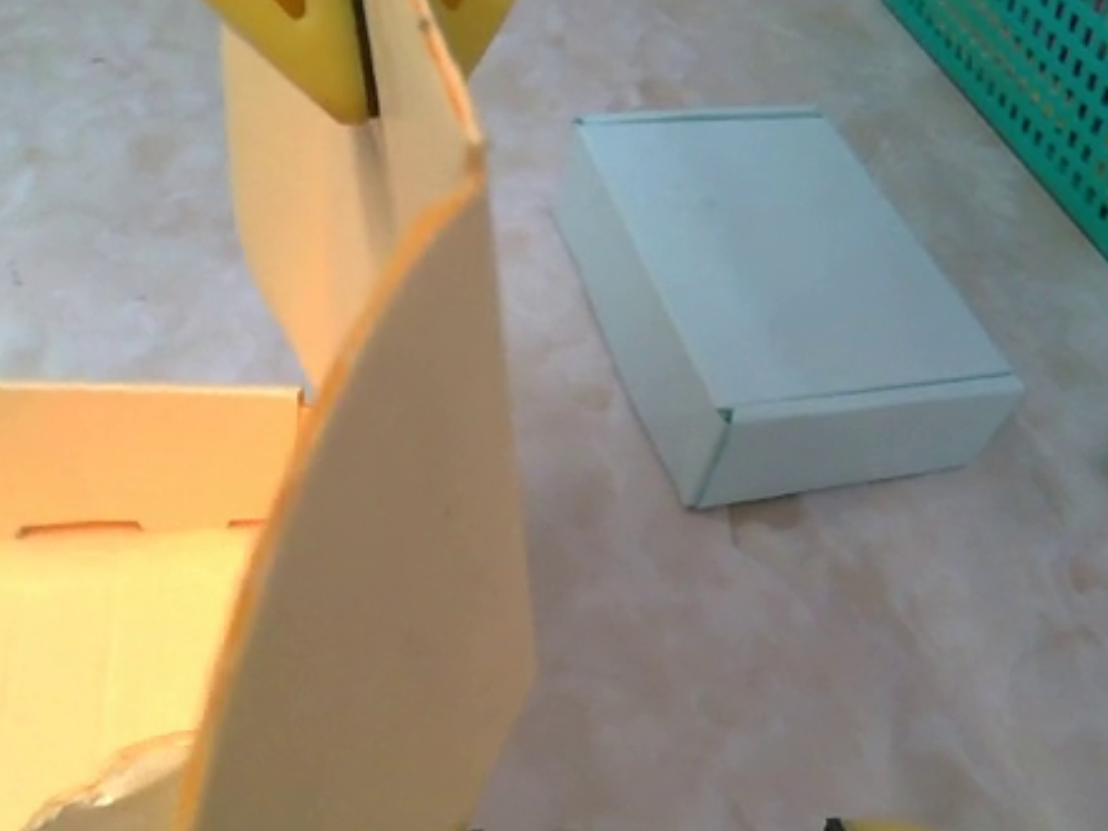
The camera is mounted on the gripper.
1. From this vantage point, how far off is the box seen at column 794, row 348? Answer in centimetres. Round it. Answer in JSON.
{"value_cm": 29}
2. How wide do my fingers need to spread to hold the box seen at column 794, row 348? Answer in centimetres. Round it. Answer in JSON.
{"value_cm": 11}
